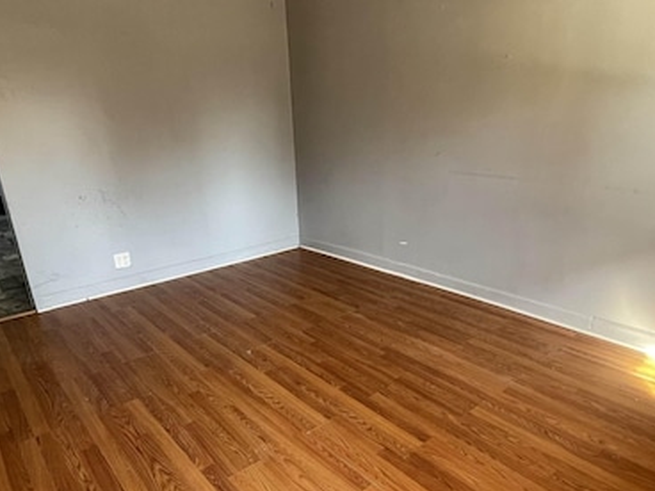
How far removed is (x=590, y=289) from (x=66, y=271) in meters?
3.58

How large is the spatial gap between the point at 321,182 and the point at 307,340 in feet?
6.40

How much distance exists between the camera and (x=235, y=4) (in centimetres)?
388

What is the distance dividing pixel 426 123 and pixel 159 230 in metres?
2.29

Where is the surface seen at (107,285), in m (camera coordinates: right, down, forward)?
(-1.80, 0.35, 3.48)

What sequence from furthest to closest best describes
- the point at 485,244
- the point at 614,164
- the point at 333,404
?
the point at 485,244 > the point at 614,164 > the point at 333,404

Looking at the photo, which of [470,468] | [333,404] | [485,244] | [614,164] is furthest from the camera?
[485,244]

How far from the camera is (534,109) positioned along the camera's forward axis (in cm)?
274

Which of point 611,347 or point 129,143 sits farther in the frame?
point 129,143

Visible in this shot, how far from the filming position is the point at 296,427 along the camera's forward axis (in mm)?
1881

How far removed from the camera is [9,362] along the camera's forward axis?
245 centimetres

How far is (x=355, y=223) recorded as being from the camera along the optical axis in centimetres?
401

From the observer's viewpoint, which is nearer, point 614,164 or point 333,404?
point 333,404

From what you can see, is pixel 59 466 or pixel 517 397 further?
pixel 517 397

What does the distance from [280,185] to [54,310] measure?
7.49 ft

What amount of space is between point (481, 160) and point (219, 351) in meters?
2.08

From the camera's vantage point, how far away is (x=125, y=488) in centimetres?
154

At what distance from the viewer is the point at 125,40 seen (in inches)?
132

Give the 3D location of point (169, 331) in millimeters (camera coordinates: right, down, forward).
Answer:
(-1057, 592, 2828)

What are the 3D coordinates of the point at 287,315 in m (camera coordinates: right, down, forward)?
(-0.29, 0.51, 3.04)

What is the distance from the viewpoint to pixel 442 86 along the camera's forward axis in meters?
3.15

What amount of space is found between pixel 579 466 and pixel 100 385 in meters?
2.26

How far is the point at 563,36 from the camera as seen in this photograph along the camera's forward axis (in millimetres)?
2583
